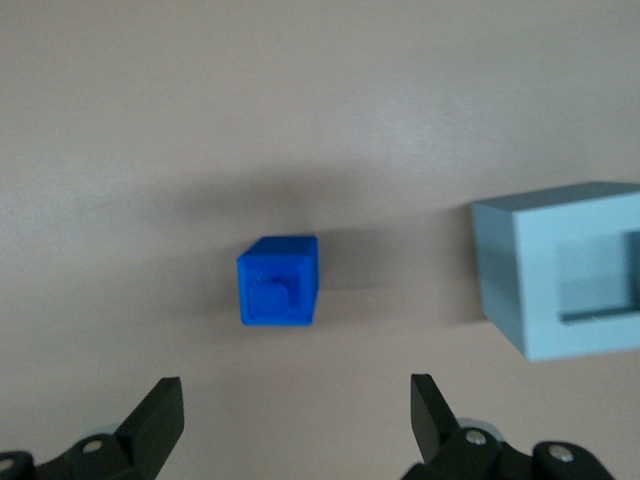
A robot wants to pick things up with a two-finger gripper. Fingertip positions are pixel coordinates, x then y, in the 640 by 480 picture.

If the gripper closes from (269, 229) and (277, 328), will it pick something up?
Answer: Yes

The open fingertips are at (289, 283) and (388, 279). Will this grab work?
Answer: No

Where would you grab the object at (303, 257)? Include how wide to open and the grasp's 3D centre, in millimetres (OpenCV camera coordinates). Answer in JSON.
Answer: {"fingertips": [[231, 281], [329, 278]], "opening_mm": 67, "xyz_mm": [-30, 27, 264]}

